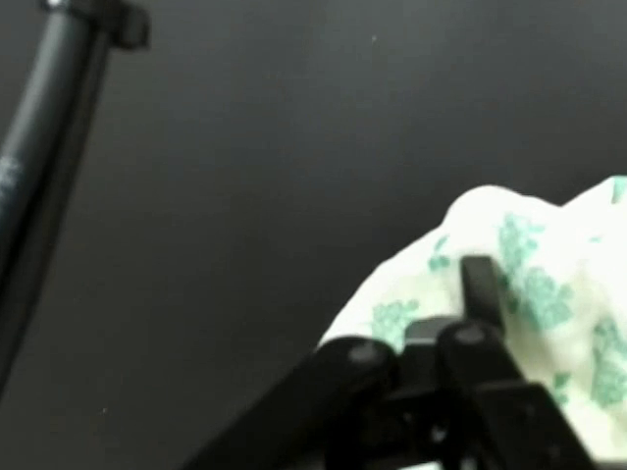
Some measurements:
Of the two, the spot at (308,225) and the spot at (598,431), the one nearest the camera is the spot at (598,431).
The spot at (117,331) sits 21.9 centimeters from the camera.
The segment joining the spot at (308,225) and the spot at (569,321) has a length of 7.6 centimeters.
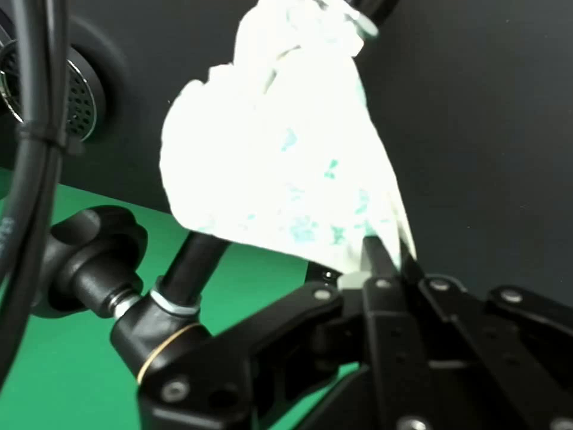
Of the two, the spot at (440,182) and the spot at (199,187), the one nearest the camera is the spot at (199,187).
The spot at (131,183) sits 46.0 centimeters from the camera.
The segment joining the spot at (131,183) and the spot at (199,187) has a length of 32.3 centimeters.
